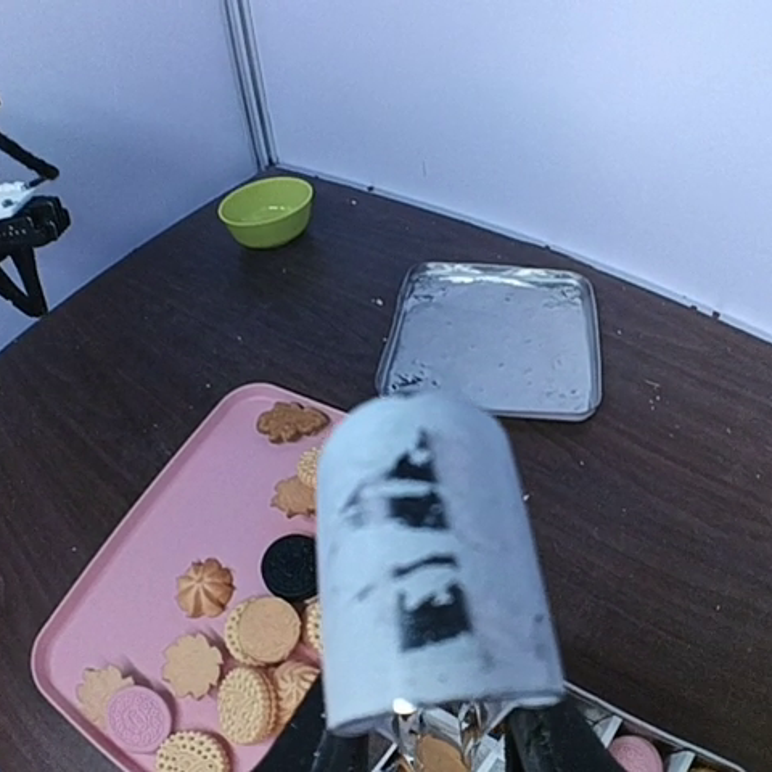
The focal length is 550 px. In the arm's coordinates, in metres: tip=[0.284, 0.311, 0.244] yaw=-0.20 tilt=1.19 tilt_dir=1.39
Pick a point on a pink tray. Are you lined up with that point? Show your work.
Pink tray: pixel (206, 507)
Going straight down, the gripper lands at: (453, 764)
Gap right in the picture ≈ -0.179 m
Gap up in the picture ≈ 0.172 m
Picture right, in the arm's axes = (cos(yaw), sin(yaw)) = (cos(-0.20), sin(-0.20)) = (0.980, -0.199)
Picture up, in the arm's axes = (-sin(yaw), cos(yaw)) = (0.199, 0.980)
Move = gap right × picture right + gap up × picture up = -0.179 × (0.980, -0.199) + 0.172 × (0.199, 0.980) = (-0.141, 0.204) m
Goal = tip + move = (0.284, 0.311) + (-0.141, 0.204) = (0.143, 0.515) m
Distance to move = √((-0.141)² + 0.204²) = 0.248 m
Lined up (within 0.02 m)? 0.248 ≥ 0.02, so no
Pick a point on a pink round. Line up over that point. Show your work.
Pink round: pixel (139, 716)
Going straight down, the gripper lands at: (453, 764)
Gap right in the picture ≈ -0.191 m
Gap up in the picture ≈ 0.009 m
Picture right, in the arm's axes = (cos(yaw), sin(yaw)) = (cos(-0.20), sin(-0.20)) = (0.980, -0.199)
Picture up, in the arm's axes = (-sin(yaw), cos(yaw)) = (0.199, 0.980)
Move = gap right × picture right + gap up × picture up = -0.191 × (0.980, -0.199) + 0.009 × (0.199, 0.980) = (-0.185, 0.047) m
Goal = tip + move = (0.284, 0.311) + (-0.185, 0.047) = (0.099, 0.358) m
Distance to move = √((-0.185)² + 0.047²) = 0.191 m
Lined up before moving (within 0.02 m)? 0.191 ≥ 0.02, so no
